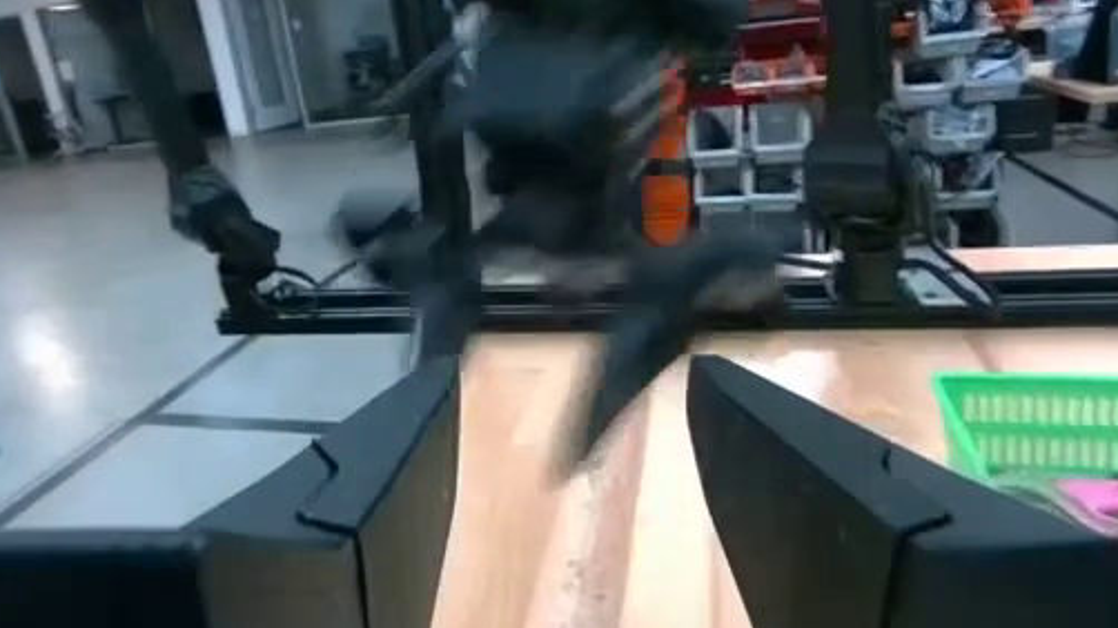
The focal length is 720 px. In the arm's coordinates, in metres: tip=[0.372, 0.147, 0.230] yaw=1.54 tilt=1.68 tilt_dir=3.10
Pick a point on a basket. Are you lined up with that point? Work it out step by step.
Basket: pixel (1101, 426)
Spot straight below the gripper: below the image
Error right in the image ≈ 0.292 m
Error up in the image ≈ 0.257 m
Image right, in the arm's axes = (cos(yaw), sin(yaw)) = (cos(1.54), sin(1.54)) = (0.031, 1.000)
Image up, in the arm's axes = (-sin(yaw), cos(yaw)) = (-1.000, 0.031)
Move = error right × image right + error up × image up = 0.292 × (0.031, 1.000) + 0.257 × (-1.000, 0.031) = (-0.248, 0.300) m
Target = tip + move = (0.372, 0.147) + (-0.248, 0.300) = (0.124, 0.447) m
Length of the move = √((-0.248)² + 0.300²) = 0.389 m
Lined up (within 0.02 m)? 0.389 ≥ 0.02, so no
